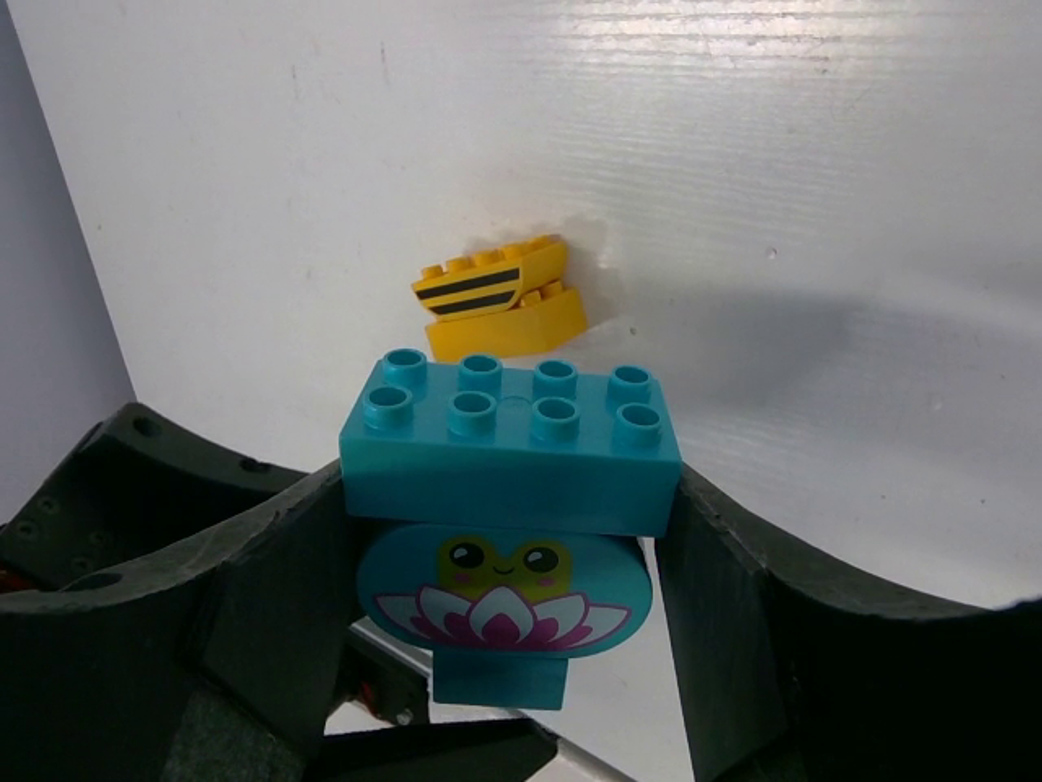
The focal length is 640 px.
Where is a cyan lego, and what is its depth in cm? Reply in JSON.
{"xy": [472, 443], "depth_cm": 11.9}
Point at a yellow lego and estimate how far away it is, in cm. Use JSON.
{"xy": [500, 302], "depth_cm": 25.4}
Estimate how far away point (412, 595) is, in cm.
13.6
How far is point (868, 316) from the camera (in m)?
0.208
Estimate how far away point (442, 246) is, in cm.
30.1
